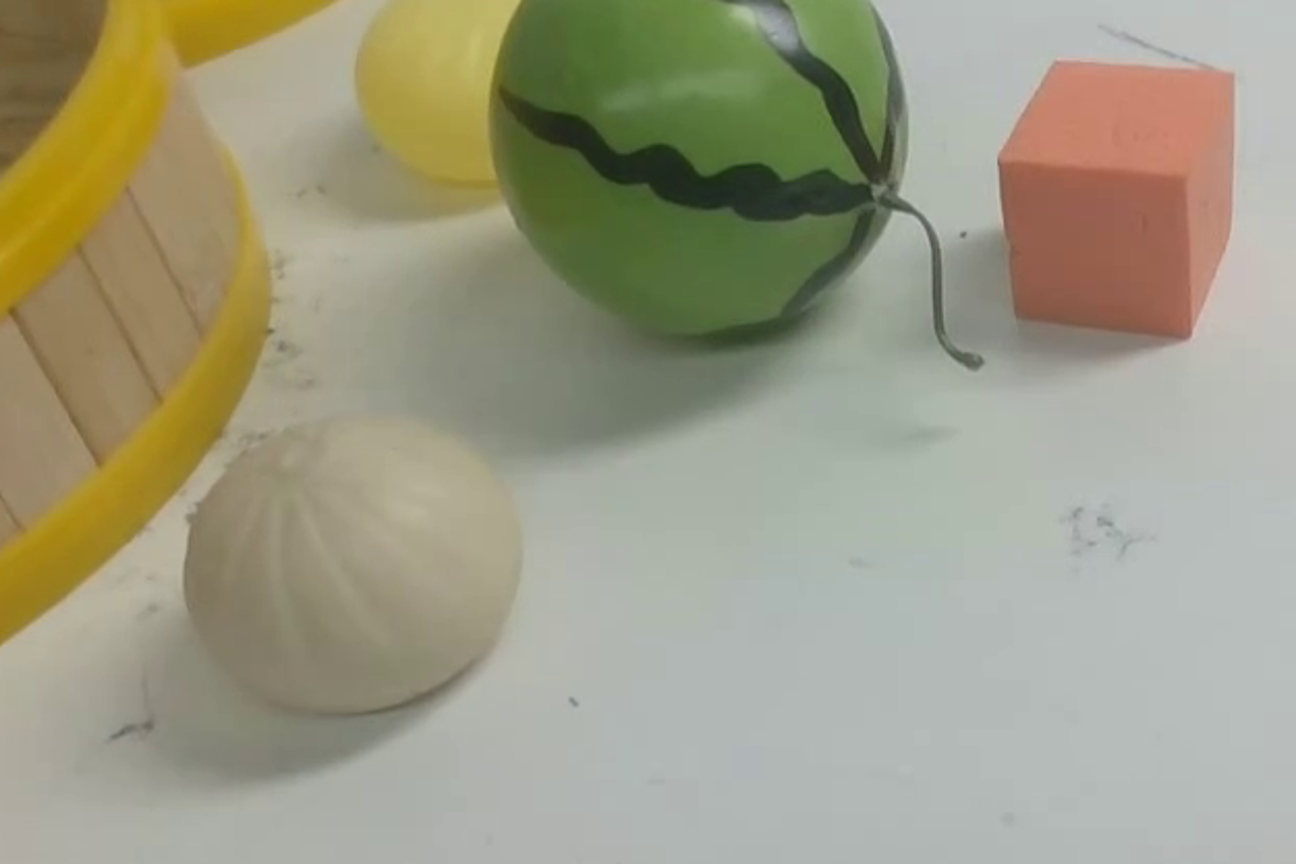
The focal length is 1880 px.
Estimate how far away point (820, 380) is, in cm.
35.6
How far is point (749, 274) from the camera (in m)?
0.34
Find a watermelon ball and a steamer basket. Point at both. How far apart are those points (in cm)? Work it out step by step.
Watermelon ball: at (697, 85), depth ≈ 31.7 cm
Steamer basket: at (25, 303), depth ≈ 31.9 cm
Difference in the image plane ≈ 11.9 cm
Depth difference = 31.9 − 31.7 = 0.2 cm
Total distance = √(difference in the image plane² + depth difference²) = √(11.9² + 0.2²) = 11.9 cm
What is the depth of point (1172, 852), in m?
0.27
